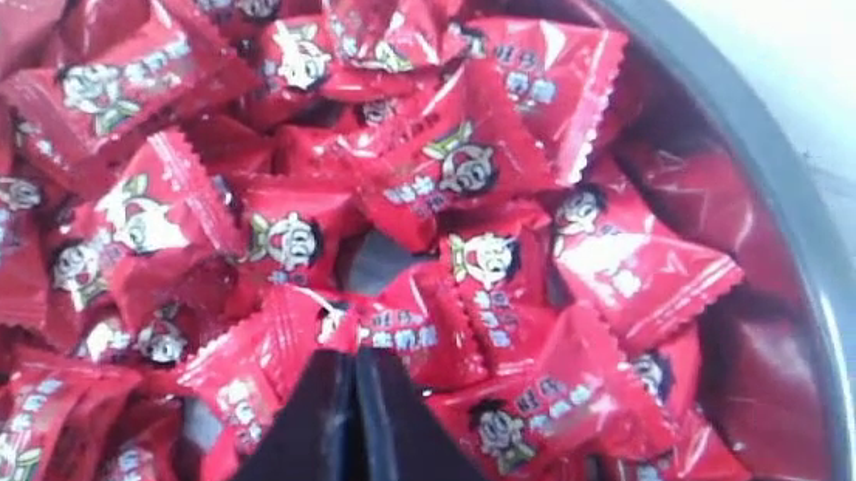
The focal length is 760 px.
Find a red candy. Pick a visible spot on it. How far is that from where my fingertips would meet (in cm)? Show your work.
Where the fingertips would meet: at (354, 402), depth ≈ 12.0 cm
Red candy: at (647, 279), depth ≈ 15.2 cm
Forward = object depth - fingertip depth = 15.2 - 12.0 = 3.2 cm
Right of the fingertips ≈ 5.8 cm
Down from the fingertips ≈ -1.6 cm
Distance = √(forward² + right² + down²) = √(3.2² + 5.8² + (-1.6)²) = 6.8 cm
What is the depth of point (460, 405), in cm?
15.4
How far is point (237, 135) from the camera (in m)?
0.18
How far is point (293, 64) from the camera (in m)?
0.17
